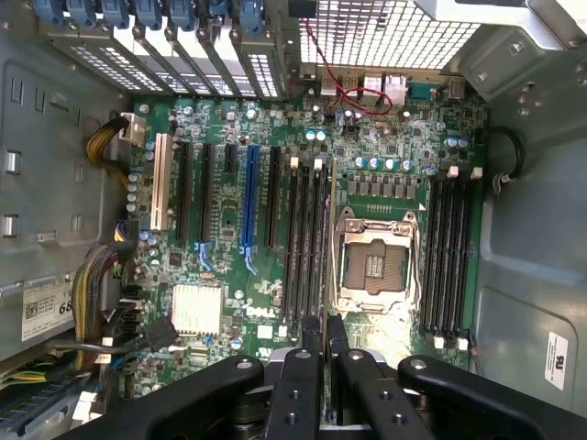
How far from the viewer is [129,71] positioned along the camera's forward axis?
0.275 m

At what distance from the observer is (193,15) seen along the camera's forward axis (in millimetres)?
211

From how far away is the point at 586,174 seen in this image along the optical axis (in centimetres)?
20.7

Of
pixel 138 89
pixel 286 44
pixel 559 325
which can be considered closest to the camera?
pixel 559 325

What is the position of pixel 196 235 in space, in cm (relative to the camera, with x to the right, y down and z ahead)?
(-8.8, 1.0, 33.1)

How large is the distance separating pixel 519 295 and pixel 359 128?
0.180m

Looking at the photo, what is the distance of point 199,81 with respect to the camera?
0.957ft

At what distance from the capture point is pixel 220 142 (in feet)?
1.080

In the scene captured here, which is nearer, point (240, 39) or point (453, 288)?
point (240, 39)

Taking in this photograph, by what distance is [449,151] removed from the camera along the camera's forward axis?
12.54 inches

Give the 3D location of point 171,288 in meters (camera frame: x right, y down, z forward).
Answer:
(-0.112, 0.059, 0.334)

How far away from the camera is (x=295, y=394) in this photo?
3.43 inches

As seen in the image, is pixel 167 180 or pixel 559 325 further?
pixel 167 180

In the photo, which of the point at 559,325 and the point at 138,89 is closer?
the point at 559,325

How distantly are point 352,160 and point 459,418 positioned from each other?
10.05 inches

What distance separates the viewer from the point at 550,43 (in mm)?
185

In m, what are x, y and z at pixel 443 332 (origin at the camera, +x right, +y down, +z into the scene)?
(0.132, 0.095, 0.315)

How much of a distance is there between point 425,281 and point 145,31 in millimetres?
285

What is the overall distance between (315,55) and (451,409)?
0.255 meters

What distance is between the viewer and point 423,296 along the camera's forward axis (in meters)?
0.318

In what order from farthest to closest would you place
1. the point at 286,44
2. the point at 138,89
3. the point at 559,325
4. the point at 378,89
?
the point at 138,89 > the point at 378,89 > the point at 286,44 > the point at 559,325

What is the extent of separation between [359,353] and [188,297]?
240 mm

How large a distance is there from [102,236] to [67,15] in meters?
0.167
